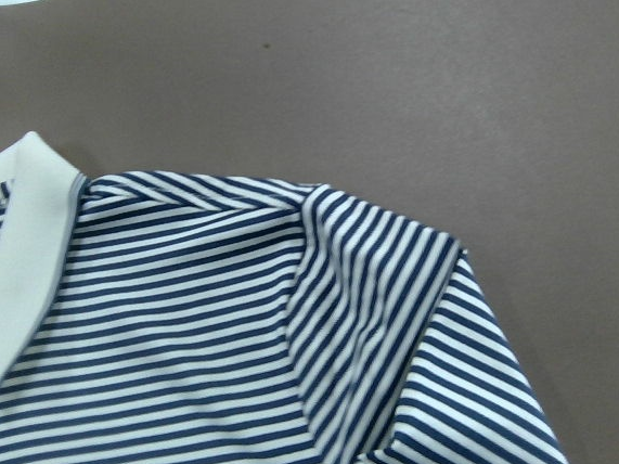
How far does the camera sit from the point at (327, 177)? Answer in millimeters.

Roughly 228 millimeters.

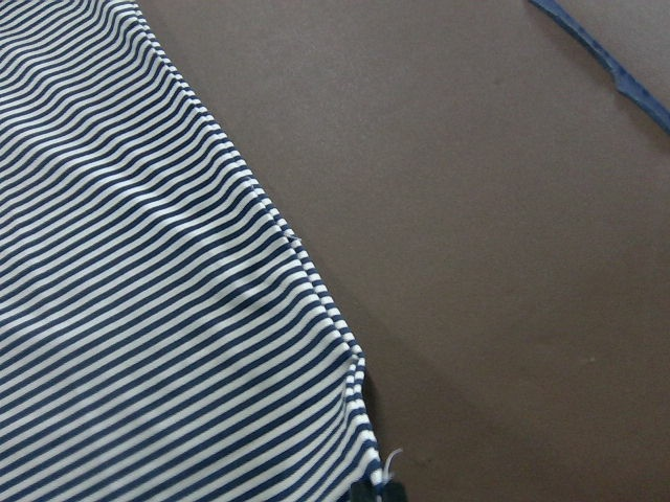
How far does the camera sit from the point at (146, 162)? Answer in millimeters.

Roughly 242 millimeters.

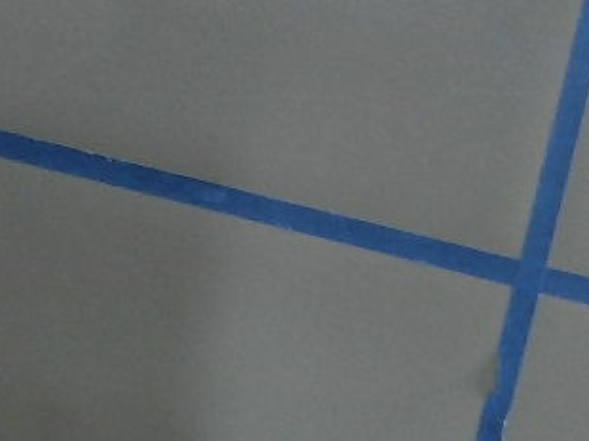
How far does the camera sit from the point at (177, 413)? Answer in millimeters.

Roughly 338 millimeters.

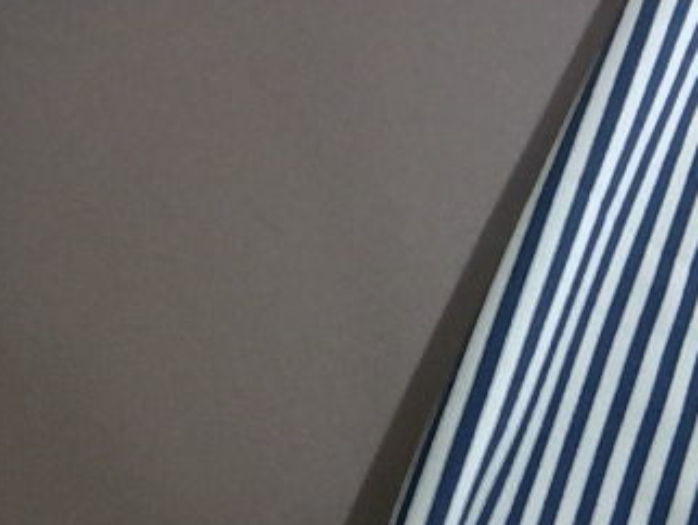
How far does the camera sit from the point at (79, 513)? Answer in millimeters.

Roughly 163 millimeters.

